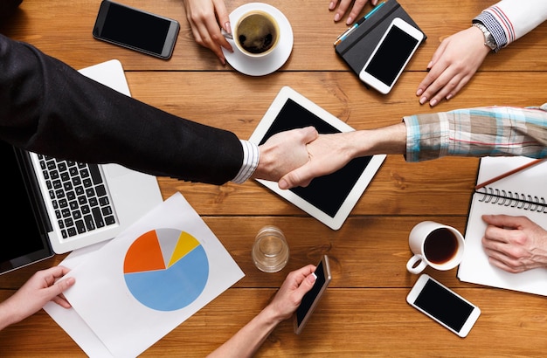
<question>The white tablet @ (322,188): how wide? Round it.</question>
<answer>About 20 cm</answer>
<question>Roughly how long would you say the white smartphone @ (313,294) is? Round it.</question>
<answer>About 15 cm</answer>
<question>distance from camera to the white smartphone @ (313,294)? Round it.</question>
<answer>About 116 cm</answer>
